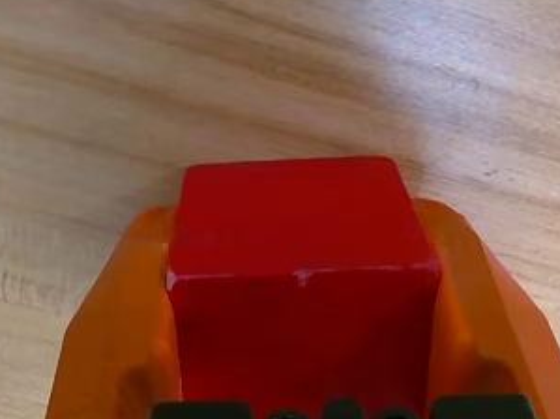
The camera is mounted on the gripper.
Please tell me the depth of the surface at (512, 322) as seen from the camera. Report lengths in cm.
It's about 10 centimetres away.
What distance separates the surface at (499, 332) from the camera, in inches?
Roughly 4 inches from the viewpoint.
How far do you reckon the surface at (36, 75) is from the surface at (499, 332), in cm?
About 9 centimetres, straight-line.
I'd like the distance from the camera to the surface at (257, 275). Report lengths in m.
It's about 0.11 metres away.
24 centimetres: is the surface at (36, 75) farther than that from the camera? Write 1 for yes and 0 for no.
0
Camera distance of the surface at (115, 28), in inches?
5 inches, roughly.
